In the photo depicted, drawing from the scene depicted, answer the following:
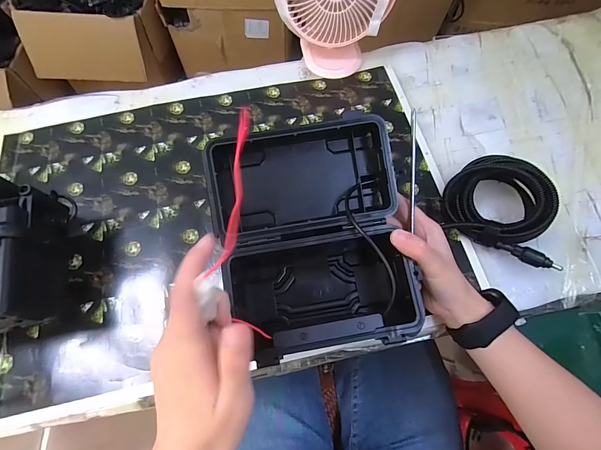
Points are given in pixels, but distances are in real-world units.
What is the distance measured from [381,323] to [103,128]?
0.46 m

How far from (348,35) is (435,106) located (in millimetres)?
166

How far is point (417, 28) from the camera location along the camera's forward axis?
45.68 inches

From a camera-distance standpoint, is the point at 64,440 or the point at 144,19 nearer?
the point at 64,440

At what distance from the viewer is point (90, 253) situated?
0.41 m

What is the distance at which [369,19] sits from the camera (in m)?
0.47

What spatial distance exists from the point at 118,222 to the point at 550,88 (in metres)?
0.64

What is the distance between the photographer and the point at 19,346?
372 millimetres

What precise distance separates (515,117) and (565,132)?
67 millimetres

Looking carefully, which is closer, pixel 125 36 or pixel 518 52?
pixel 518 52

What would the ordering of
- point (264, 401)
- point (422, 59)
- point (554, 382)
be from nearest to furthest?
1. point (554, 382)
2. point (264, 401)
3. point (422, 59)

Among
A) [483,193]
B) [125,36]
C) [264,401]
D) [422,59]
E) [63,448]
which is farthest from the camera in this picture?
[125,36]

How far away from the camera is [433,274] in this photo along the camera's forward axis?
1.027 ft

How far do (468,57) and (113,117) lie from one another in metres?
0.55

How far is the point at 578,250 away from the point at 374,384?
1.089 ft

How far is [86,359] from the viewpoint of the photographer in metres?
0.36

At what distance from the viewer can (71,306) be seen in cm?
38.6

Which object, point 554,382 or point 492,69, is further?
point 492,69

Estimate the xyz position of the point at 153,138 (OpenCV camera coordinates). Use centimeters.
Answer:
(-21.0, -12.4, 47.3)

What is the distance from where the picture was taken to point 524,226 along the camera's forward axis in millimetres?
367

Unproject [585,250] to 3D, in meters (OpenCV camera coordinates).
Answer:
(0.339, 0.031, 0.394)

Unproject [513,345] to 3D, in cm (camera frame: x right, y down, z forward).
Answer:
(21.0, 11.9, 32.7)

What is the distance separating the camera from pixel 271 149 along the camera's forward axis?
0.34 metres
